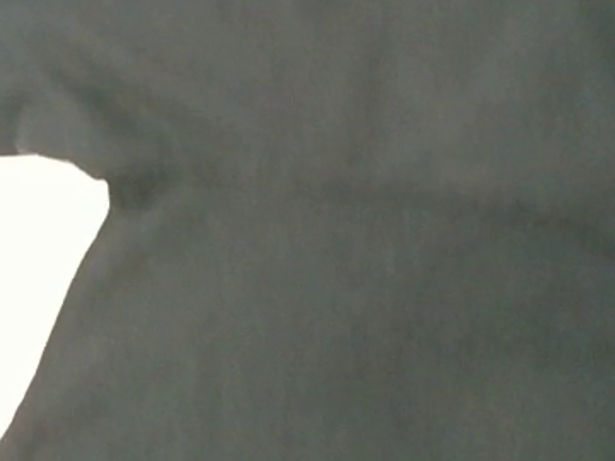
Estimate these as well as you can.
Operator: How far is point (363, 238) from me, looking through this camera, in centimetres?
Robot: Close to 21.9cm.
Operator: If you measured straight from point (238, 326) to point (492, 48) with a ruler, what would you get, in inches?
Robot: Estimated: 4.9in.
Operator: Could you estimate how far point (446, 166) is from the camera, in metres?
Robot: Maybe 0.212m.
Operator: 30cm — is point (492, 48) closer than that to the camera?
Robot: yes
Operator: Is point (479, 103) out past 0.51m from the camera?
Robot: no
